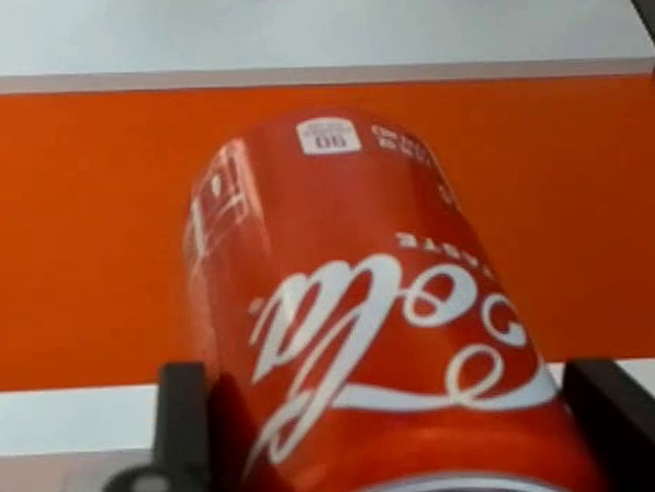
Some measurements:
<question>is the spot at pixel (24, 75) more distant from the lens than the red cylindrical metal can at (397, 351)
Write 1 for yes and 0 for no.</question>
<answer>1</answer>
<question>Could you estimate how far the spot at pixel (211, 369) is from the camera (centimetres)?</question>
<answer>It's roughly 16.1 centimetres from the lens.</answer>
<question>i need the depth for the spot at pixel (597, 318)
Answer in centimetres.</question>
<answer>The camera is 71.4 centimetres from the spot at pixel (597, 318).</answer>
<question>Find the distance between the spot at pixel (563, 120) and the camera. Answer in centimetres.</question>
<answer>Around 82.6 centimetres.</answer>
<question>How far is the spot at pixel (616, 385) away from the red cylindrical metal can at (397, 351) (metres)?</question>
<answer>My estimate is 0.034 metres.</answer>
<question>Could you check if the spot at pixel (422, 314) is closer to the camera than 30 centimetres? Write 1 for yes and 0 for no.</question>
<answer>1</answer>
